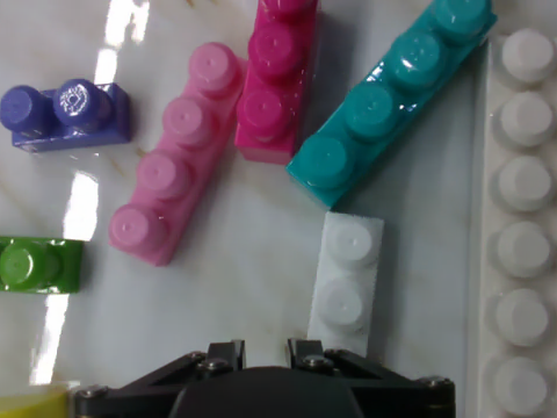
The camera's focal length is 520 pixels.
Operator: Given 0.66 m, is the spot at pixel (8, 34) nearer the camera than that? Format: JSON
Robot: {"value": true}
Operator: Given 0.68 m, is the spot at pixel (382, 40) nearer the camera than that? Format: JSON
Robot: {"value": true}
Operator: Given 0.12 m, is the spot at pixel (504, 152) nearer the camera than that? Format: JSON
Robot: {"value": false}
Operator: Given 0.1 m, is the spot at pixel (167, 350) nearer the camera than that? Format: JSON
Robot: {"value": false}
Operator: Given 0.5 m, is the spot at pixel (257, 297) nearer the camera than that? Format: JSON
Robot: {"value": true}
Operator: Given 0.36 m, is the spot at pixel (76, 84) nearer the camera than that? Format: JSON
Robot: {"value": true}
